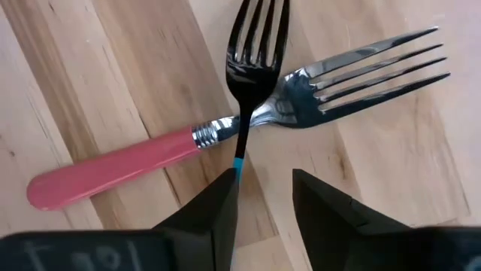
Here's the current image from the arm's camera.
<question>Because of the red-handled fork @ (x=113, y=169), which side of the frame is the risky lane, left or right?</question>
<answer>left</answer>
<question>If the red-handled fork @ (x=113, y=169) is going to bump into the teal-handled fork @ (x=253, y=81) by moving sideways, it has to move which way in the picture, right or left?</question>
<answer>right</answer>
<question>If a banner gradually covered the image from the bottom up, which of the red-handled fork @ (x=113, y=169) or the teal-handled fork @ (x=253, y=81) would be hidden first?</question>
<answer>the red-handled fork</answer>
